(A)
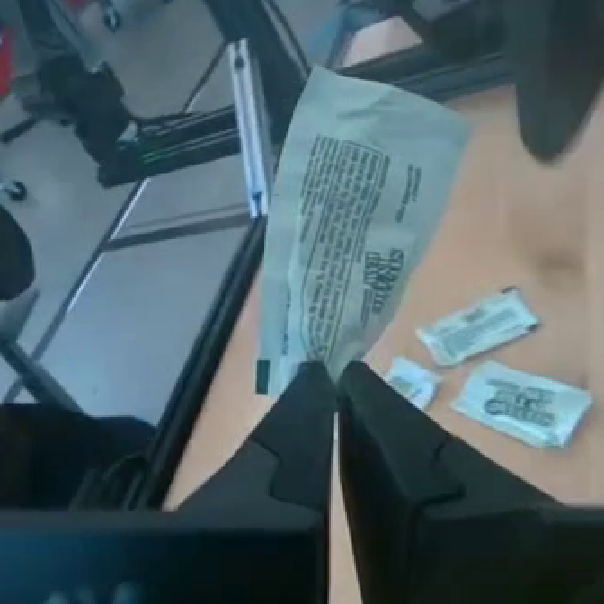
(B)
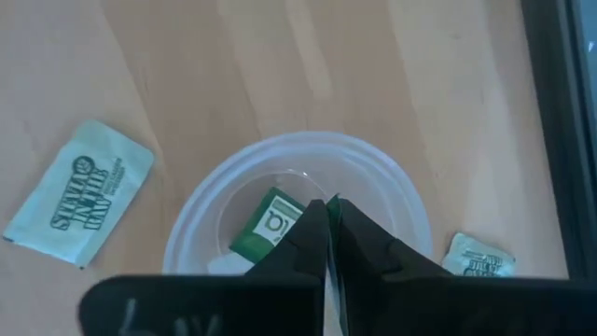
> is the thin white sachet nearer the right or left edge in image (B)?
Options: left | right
left
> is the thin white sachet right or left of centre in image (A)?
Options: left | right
right
